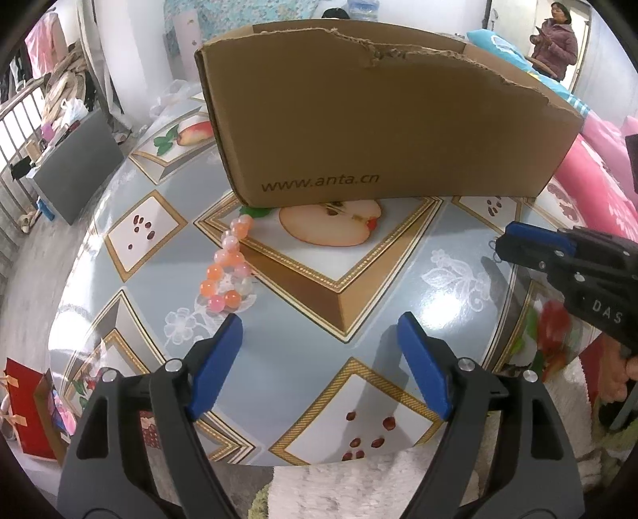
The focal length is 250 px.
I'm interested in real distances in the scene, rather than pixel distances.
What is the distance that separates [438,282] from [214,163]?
8.21 inches

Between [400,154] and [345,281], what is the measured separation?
8.5 centimetres

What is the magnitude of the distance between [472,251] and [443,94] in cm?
10.6

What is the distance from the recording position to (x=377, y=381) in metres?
0.11

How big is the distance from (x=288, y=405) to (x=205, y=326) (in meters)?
0.06

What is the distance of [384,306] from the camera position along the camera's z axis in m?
0.13

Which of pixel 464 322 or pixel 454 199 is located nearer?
pixel 464 322

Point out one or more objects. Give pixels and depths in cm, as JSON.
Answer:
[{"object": "cardboard box", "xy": [379, 120], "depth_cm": 11.6}, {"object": "table", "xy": [302, 339], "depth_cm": 12.1}]

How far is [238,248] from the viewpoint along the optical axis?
13.6 cm

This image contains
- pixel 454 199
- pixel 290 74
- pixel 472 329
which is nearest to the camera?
pixel 290 74

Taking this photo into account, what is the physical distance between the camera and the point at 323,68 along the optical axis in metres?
0.09

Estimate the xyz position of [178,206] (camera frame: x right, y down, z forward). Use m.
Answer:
(-0.115, -0.039, 0.172)

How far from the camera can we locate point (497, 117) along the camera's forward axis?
109 mm

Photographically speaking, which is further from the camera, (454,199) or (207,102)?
(454,199)

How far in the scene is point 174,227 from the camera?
16.0 cm

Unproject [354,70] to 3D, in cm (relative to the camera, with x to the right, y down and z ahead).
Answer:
(1.6, -8.5, 9.0)

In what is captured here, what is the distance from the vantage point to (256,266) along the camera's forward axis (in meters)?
0.14

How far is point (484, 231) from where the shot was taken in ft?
0.52
